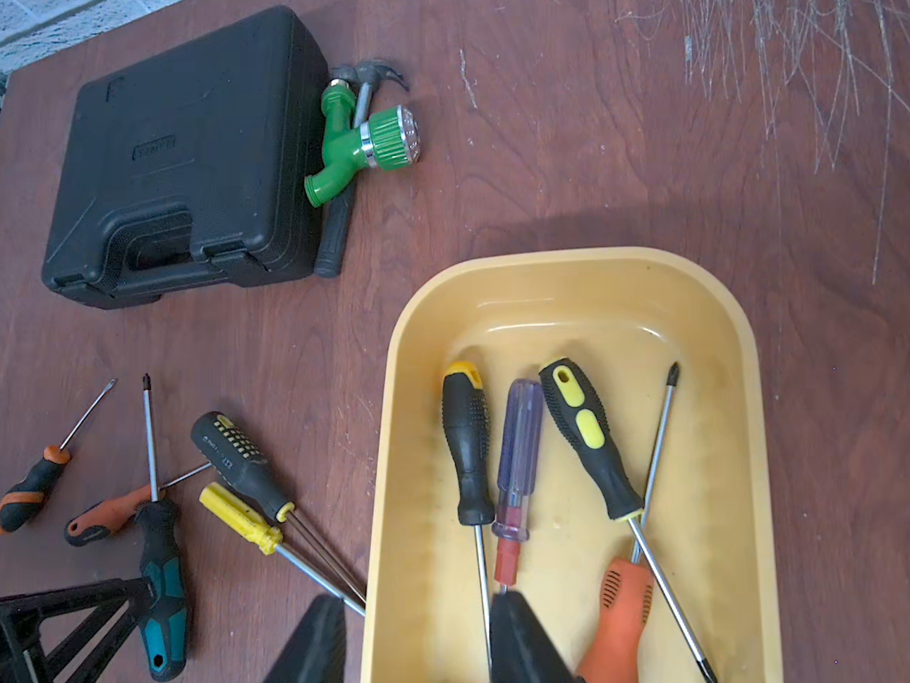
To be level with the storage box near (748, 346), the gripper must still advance 0.113 metres.
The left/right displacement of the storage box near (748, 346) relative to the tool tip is 0.133 metres to the right.
